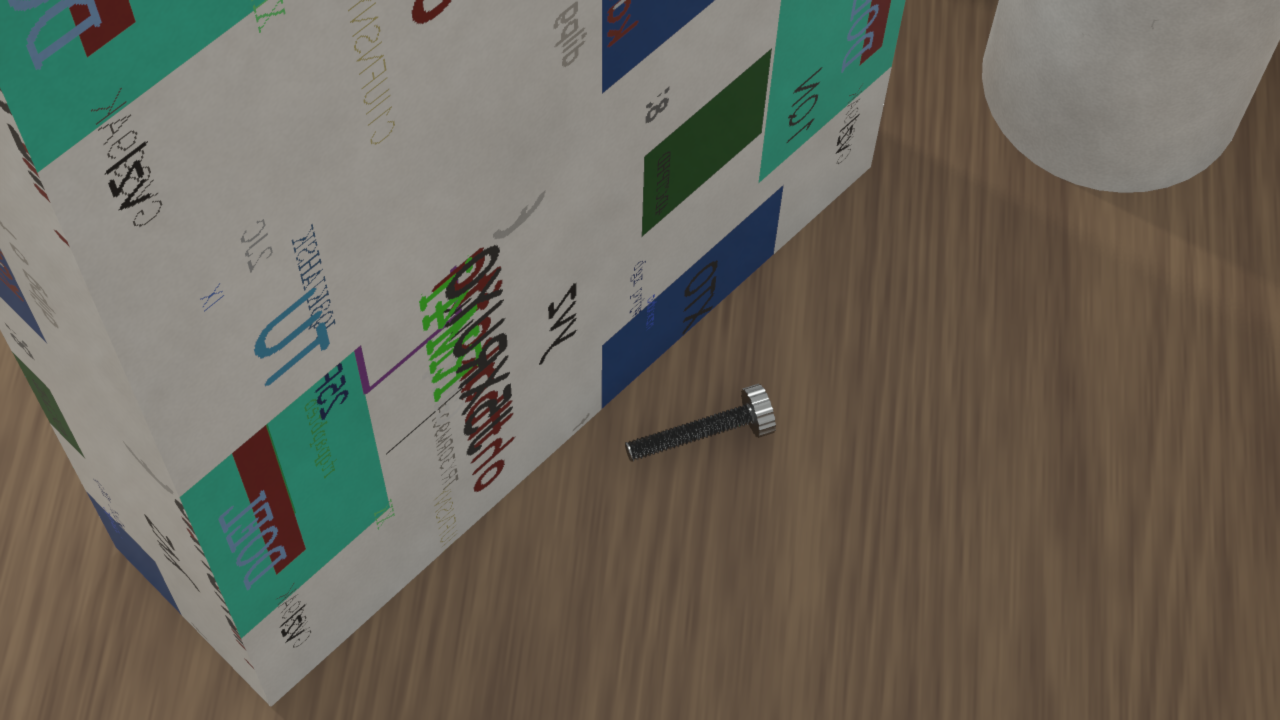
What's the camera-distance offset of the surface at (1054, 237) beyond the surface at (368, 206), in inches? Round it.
7 inches
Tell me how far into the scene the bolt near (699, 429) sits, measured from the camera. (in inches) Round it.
19 inches
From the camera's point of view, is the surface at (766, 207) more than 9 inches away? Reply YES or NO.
YES
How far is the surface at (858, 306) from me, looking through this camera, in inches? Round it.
20 inches
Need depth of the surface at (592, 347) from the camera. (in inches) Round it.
18 inches
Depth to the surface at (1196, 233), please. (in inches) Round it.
21 inches
